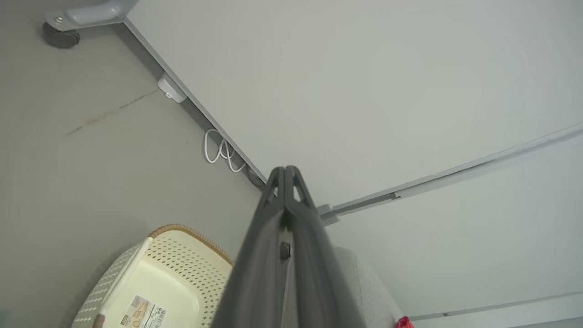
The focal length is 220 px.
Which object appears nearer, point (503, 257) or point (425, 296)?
point (503, 257)

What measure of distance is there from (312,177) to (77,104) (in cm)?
71.6

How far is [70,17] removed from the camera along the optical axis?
1.529ft

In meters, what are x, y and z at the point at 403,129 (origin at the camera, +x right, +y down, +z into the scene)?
(0.360, -0.089, 0.714)

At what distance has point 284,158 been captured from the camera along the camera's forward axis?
0.830 meters

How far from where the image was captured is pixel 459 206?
864 millimetres

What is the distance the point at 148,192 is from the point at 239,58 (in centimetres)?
43.6

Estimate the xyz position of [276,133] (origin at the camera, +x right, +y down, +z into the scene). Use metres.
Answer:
(-0.053, -0.083, 0.770)

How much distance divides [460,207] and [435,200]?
0.358 ft

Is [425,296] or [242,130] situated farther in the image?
[425,296]

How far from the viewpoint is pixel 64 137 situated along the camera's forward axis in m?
0.437

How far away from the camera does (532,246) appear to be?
3.047 ft

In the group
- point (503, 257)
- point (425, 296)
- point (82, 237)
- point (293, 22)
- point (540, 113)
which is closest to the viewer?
point (82, 237)

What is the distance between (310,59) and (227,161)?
48.0 cm

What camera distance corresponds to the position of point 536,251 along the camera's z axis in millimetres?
942

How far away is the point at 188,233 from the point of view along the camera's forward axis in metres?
0.430

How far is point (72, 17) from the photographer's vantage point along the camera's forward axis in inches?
18.50

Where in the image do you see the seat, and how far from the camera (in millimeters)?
(364, 283), 611 millimeters
